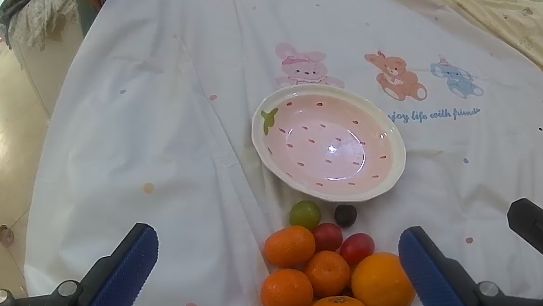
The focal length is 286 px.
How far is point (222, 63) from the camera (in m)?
0.44
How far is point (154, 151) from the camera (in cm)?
29.6
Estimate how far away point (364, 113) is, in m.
0.40
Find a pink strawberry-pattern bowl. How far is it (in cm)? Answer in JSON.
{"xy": [329, 147], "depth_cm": 36.9}
